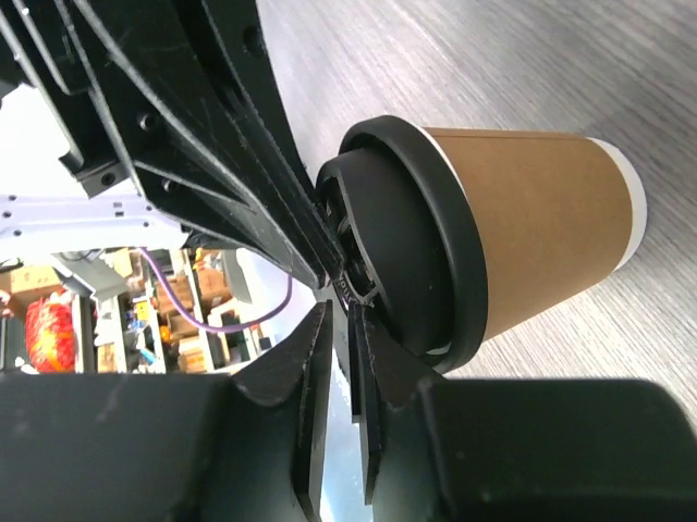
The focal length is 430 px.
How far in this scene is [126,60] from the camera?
0.110 meters

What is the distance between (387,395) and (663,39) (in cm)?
15.2

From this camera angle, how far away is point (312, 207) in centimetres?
14.4

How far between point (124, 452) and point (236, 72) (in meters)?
0.121

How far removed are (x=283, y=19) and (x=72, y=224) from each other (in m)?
0.313

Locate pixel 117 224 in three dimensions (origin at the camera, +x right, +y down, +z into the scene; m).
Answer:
(-0.234, -0.036, 0.426)

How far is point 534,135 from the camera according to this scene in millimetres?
147

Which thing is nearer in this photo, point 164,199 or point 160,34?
point 160,34

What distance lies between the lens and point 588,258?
5.49 inches

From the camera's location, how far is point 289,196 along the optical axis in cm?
14.1

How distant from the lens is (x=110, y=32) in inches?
4.16

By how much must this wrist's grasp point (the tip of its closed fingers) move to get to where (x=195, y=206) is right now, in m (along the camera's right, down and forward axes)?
(-0.058, -0.039, 0.018)

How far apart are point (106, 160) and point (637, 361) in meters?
0.221

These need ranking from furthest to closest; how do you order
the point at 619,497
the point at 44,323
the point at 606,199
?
1. the point at 44,323
2. the point at 606,199
3. the point at 619,497

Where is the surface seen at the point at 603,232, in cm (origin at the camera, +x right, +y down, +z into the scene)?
(8.4, -0.9, 14.1)

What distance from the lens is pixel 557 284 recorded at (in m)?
0.134

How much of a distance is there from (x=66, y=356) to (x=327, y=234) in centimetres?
398.0

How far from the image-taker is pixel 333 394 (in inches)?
22.82

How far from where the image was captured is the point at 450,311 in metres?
0.121

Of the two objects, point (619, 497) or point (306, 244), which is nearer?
point (619, 497)

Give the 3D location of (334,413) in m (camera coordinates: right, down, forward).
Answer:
(-0.021, 0.212, 0.590)

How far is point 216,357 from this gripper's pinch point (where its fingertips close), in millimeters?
3739

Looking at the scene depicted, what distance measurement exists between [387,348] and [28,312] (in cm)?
431.1

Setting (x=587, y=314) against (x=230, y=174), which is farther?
(x=587, y=314)

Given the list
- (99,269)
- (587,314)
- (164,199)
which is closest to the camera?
(164,199)

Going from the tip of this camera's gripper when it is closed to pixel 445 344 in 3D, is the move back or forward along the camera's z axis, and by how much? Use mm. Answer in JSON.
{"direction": "back", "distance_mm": 20}

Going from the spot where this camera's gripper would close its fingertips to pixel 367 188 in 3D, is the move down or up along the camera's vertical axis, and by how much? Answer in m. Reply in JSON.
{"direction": "up", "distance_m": 0.039}
